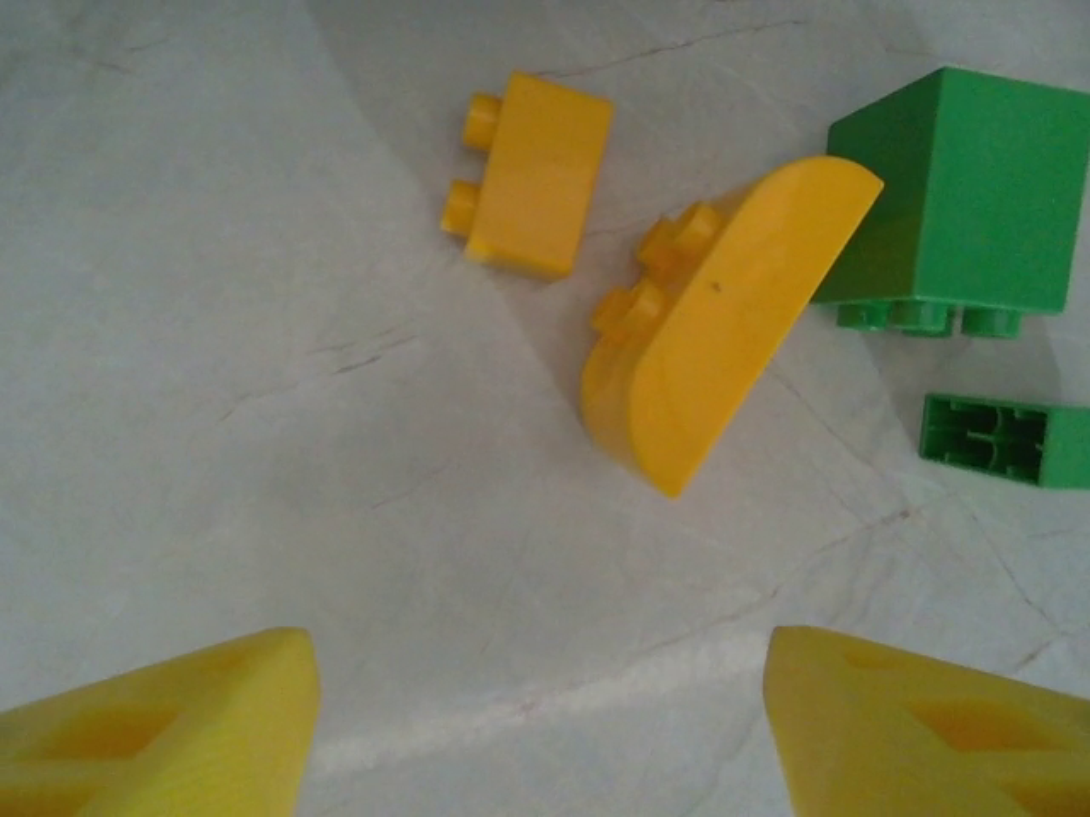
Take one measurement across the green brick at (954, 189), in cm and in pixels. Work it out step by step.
True size ≈ 4.4 cm
Edges: (942, 335), (964, 70)
Size in pixels = √((964 − 942)² + (335 − 70)²) = 266 px
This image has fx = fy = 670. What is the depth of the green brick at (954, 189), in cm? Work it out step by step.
Distance = focal length × true size ÷ size in pixels = 670 × 4.4 ÷ 266 = 11.1 cm
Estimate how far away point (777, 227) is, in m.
0.11
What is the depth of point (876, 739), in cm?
6.5
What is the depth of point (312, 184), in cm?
12.4
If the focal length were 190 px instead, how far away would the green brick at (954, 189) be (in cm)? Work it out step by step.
Distance = focal length × true size ÷ size in pixels = 190 × 4.4 ÷ 266 = 3.1 cm
